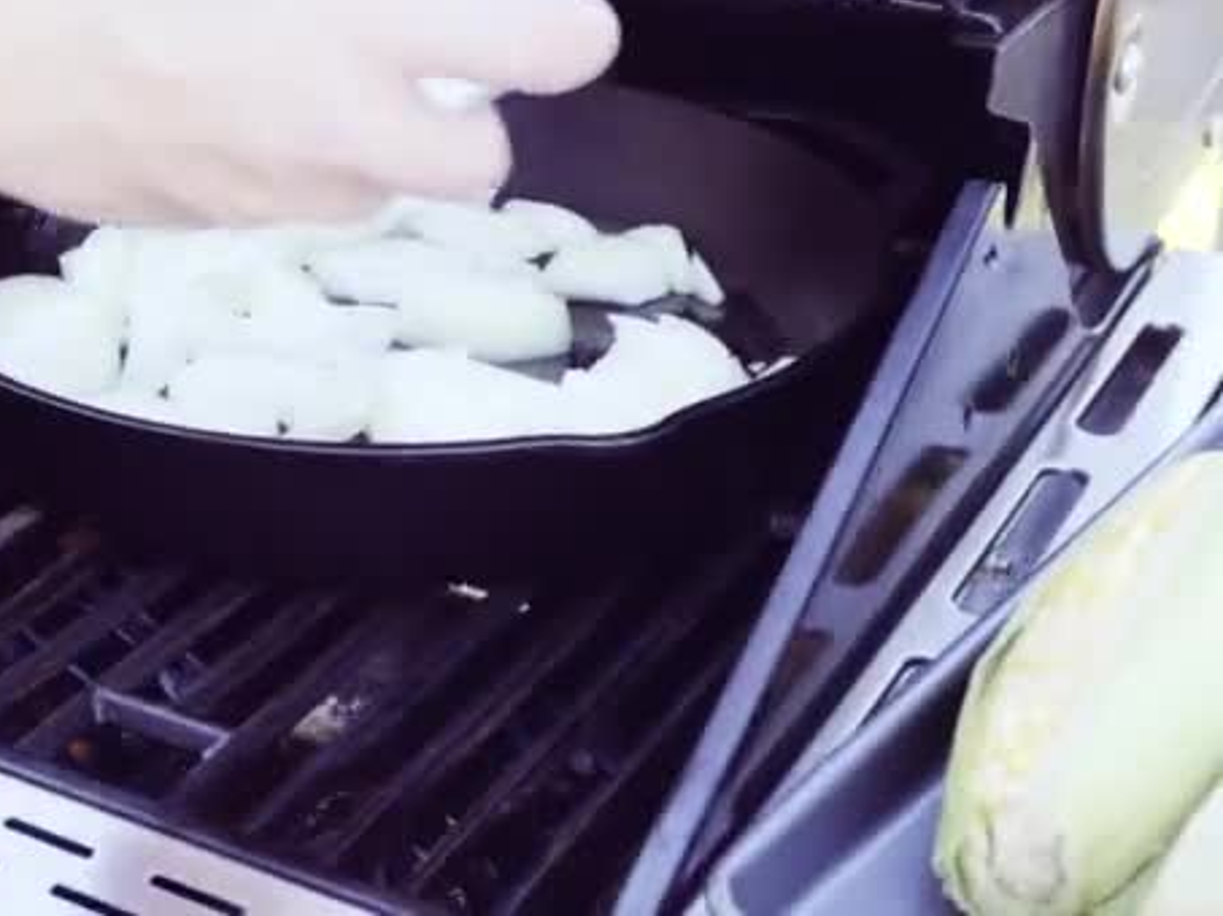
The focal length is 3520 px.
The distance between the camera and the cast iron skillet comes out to 89.7 cm.
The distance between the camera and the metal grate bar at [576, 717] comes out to 88.9 cm.
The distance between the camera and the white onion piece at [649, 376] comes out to 100.1 cm.
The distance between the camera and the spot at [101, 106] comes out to 77.4 cm.
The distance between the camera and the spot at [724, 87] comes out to 107.3 cm.
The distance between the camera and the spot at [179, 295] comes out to 105.2 cm.
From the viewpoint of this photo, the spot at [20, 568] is 97.4 cm away.
